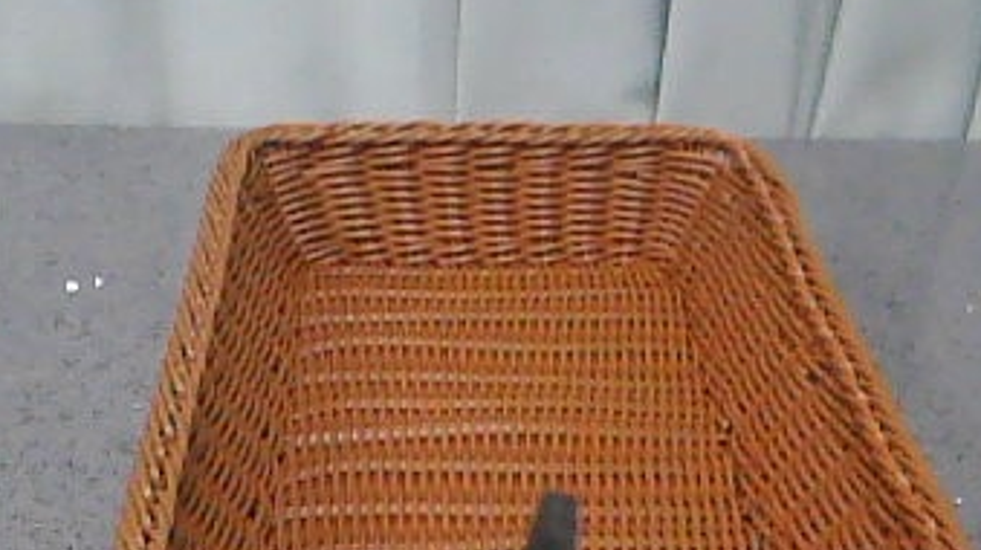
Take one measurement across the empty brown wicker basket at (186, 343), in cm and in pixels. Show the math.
True size: about 24.6 cm
Edge pixels: (141, 442), (895, 406)
Apparent size = sqrt((895 - 141)^2 + (442 - 406)^2) = 755 px
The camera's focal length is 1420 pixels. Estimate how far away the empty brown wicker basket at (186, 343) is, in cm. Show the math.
Depth = focal length * true size / apparent size = 1420 * 24.6 / 755 = 46.3 cm
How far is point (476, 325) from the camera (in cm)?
60.9
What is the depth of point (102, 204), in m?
0.713
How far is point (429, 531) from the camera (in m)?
0.491
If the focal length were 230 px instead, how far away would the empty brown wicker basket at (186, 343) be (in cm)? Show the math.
Depth = focal length * true size / apparent size = 230 * 24.6 / 755 = 7.5 cm
